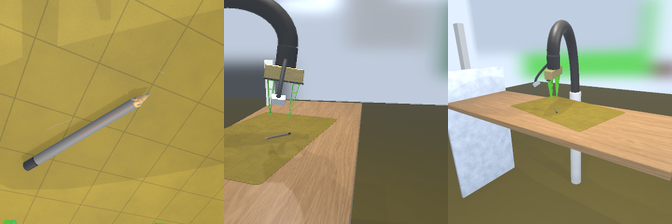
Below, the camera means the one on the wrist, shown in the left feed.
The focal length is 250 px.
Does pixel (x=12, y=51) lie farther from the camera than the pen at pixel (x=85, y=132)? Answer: no
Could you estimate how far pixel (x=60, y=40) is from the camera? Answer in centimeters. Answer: about 13.9 centimeters
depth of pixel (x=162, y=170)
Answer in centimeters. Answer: about 21.1 centimeters
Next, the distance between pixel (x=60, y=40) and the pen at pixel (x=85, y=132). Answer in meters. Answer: about 0.062 meters
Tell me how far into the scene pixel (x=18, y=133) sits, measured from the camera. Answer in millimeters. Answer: about 162 millimeters
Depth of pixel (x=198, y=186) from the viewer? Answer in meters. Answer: about 0.232 meters
